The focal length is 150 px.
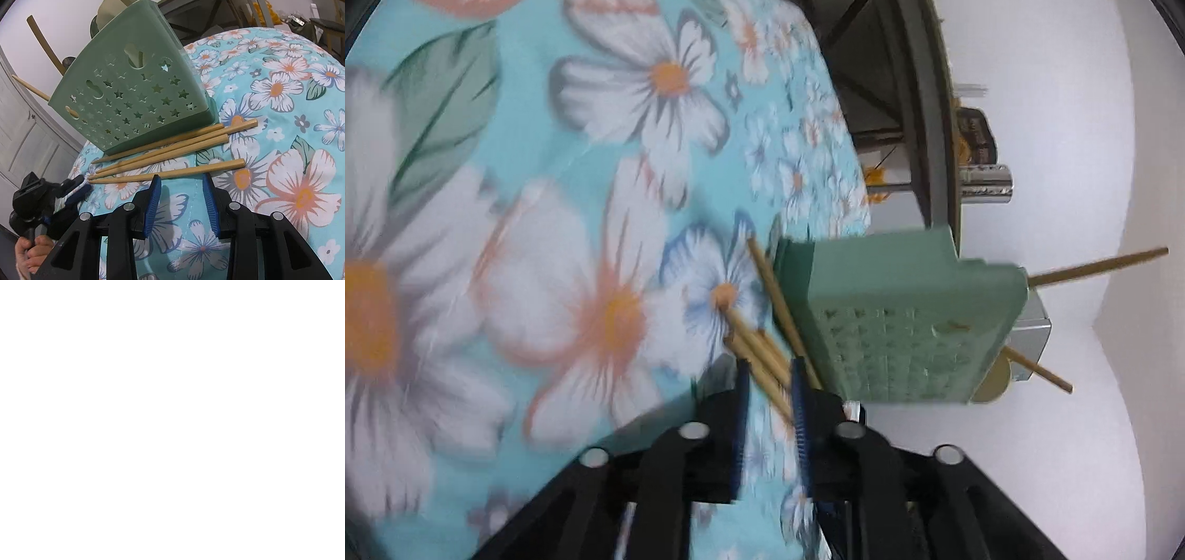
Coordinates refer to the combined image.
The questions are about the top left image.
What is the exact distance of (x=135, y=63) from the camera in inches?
4.16

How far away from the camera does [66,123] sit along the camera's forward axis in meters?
1.190

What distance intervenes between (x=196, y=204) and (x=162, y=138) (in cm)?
9.0

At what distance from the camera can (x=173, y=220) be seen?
104mm

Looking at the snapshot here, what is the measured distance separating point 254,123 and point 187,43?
124.6cm

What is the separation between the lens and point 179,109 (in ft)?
0.461

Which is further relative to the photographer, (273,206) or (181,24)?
(181,24)

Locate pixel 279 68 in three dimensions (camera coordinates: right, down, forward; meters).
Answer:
(0.133, -0.093, 0.133)

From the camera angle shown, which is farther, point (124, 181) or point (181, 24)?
point (181, 24)

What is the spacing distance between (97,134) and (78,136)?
1434 mm

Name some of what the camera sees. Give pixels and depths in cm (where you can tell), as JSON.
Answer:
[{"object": "panelled door", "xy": [14, 119]}, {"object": "sage-green plastic utensil caddy", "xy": [131, 99], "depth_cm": 13.4}]

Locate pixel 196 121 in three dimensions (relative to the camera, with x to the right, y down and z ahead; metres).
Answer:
(0.024, -0.020, 0.150)

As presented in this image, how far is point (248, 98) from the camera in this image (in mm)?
139

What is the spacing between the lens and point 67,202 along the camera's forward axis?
17.6cm

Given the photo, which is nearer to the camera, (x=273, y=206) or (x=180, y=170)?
(x=273, y=206)

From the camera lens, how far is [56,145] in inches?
51.13

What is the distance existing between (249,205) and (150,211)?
6.5 centimetres

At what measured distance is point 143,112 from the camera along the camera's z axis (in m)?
0.145
